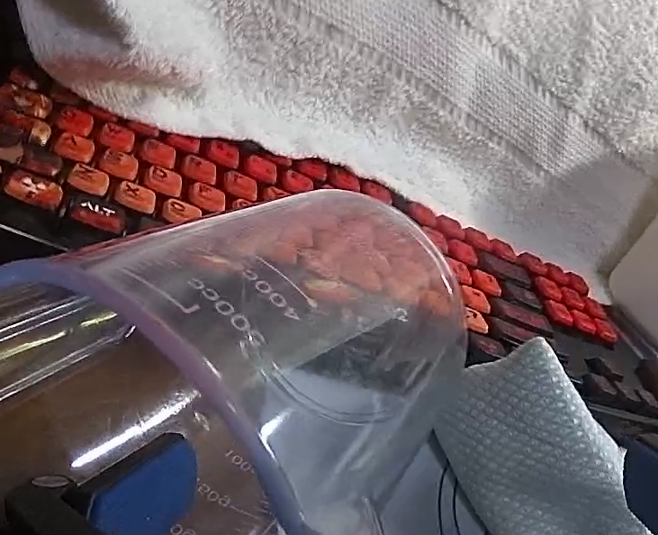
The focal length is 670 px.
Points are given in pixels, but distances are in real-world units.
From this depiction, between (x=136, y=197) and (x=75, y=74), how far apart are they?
58 millimetres

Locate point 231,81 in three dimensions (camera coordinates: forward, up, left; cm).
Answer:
(30.8, 8.7, 4.7)

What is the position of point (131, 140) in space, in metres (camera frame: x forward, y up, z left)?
(0.261, 0.051, 0.080)

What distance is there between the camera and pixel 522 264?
37.1 cm

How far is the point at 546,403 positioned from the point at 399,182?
0.186 m

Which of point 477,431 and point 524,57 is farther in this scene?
point 524,57

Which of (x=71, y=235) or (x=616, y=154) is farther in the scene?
(x=616, y=154)

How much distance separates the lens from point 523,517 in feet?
0.652

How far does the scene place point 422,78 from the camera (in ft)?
1.127

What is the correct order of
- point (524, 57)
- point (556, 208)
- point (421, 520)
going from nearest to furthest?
point (421, 520) < point (524, 57) < point (556, 208)

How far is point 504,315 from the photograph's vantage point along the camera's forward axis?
310 mm

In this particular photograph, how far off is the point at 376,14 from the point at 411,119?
74 mm

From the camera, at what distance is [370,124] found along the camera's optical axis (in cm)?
36.1

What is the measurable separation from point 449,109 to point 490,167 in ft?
0.182

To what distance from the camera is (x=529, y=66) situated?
0.357 m

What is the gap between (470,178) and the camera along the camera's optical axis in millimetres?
405

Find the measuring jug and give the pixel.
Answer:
(235, 358)

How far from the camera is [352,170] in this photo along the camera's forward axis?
1.112 ft
